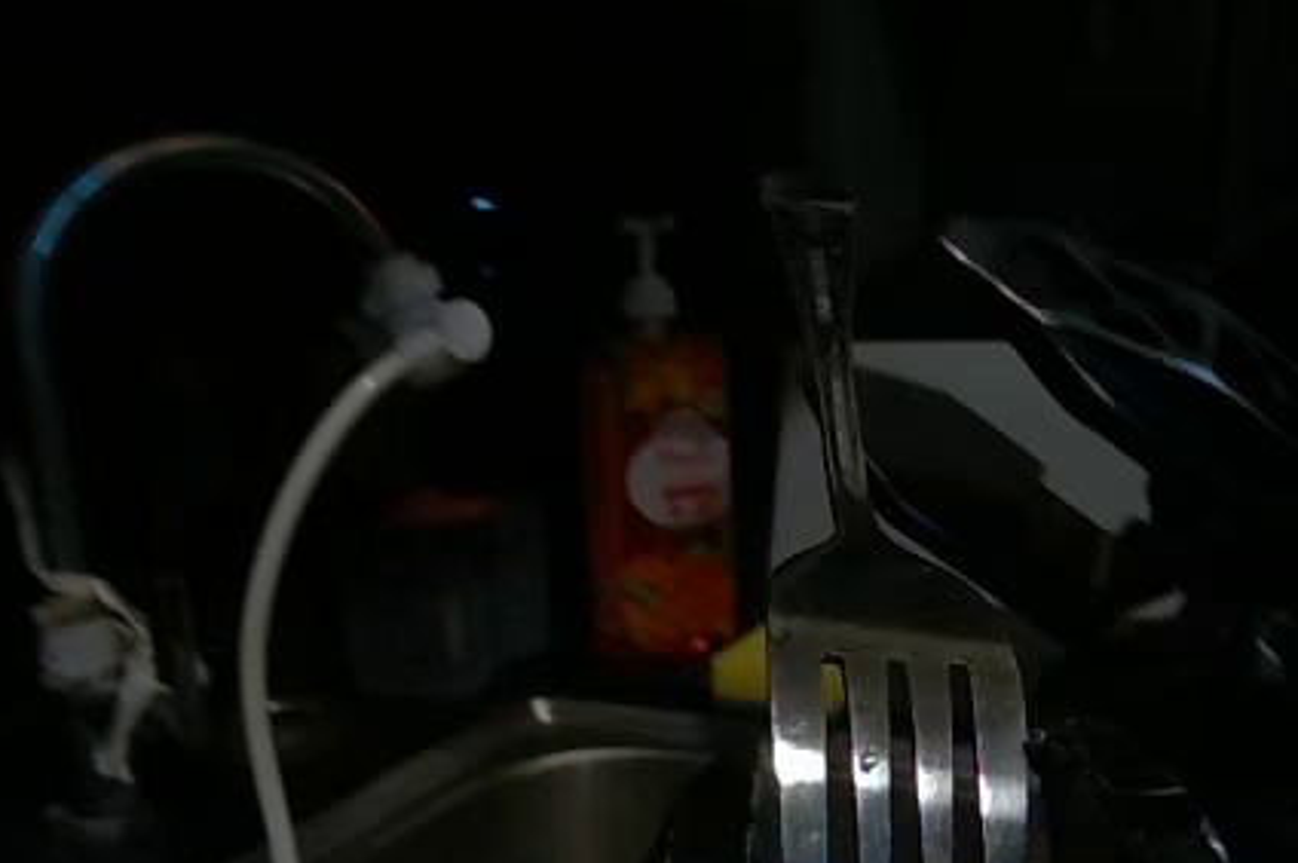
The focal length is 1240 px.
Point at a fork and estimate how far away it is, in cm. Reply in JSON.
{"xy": [870, 610], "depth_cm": 11.3}
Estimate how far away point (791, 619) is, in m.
0.11
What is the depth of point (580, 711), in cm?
75.6
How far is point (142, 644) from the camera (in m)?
0.51
